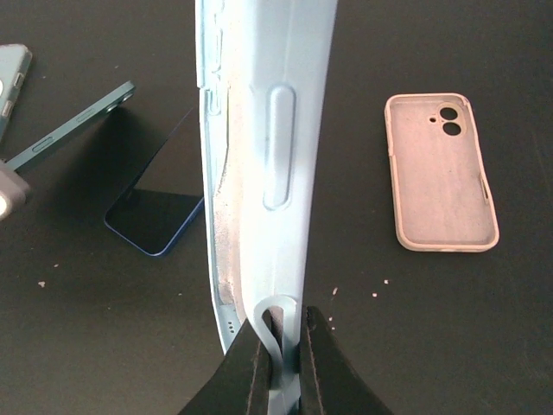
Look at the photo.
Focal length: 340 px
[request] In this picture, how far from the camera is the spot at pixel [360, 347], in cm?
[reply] 24.5 cm
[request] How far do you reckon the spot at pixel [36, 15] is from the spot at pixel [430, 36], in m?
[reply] 0.481 m
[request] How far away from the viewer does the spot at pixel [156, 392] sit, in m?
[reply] 0.244 m
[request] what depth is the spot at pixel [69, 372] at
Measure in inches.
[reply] 10.0 in
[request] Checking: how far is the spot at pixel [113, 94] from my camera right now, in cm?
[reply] 31.6 cm
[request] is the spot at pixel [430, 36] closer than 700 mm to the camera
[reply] yes
